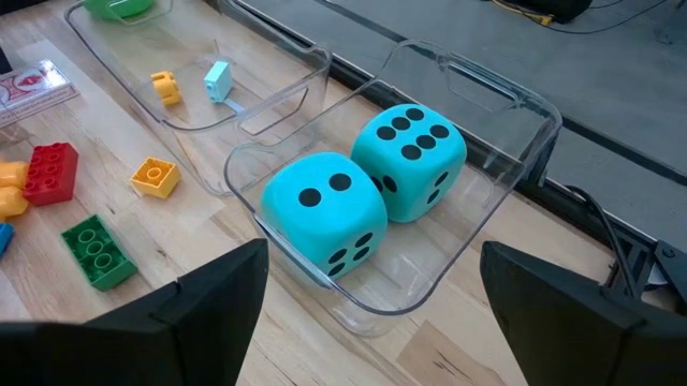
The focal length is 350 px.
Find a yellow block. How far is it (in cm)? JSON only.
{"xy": [13, 202], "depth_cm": 32.1}
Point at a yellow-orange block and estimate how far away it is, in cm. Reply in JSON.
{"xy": [156, 178], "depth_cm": 34.7}
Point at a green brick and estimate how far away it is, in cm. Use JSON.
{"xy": [105, 264], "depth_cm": 29.5}
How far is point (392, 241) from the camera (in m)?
0.341
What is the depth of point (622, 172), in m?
1.639
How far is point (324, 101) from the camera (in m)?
0.454
